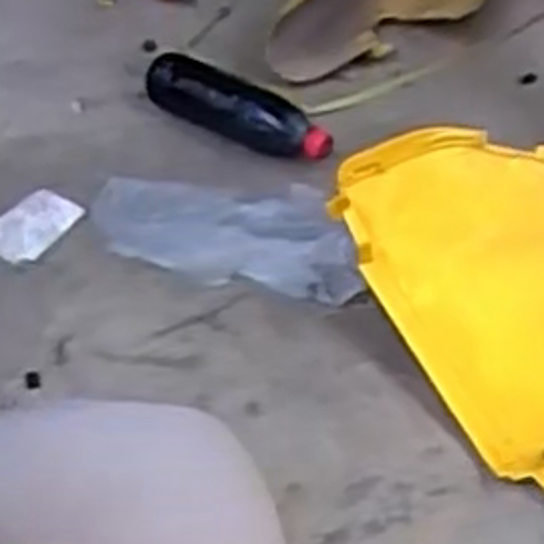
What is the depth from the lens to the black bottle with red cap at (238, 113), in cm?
129.1
